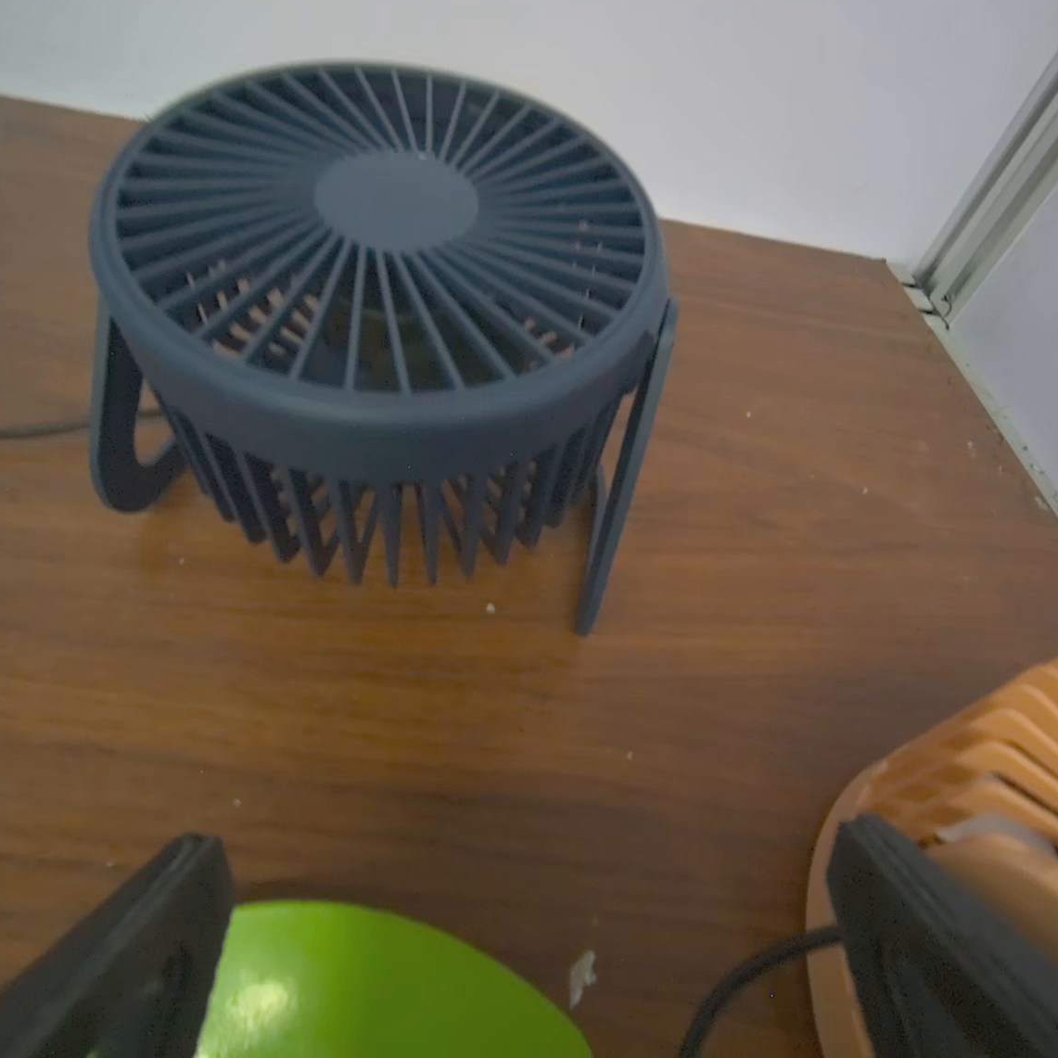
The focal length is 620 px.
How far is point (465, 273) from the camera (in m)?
0.145
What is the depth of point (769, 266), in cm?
39.8
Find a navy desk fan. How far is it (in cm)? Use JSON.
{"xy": [390, 310], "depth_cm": 13.8}
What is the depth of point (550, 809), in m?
0.169
